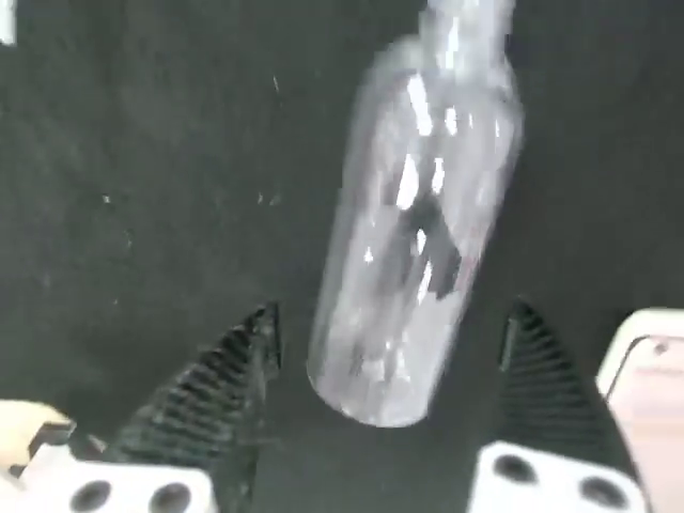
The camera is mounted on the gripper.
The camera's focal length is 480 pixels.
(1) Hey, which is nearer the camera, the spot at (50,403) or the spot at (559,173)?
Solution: spot at (559,173)
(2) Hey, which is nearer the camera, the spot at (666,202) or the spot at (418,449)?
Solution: spot at (666,202)
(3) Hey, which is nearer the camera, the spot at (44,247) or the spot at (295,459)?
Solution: spot at (44,247)
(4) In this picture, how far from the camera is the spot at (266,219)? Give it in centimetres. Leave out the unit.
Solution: 15.0
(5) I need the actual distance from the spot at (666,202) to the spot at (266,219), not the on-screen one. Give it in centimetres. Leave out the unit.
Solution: 12.4
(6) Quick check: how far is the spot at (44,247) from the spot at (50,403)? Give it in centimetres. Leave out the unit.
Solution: 6.5
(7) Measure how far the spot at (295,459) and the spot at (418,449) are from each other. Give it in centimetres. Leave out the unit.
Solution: 5.0
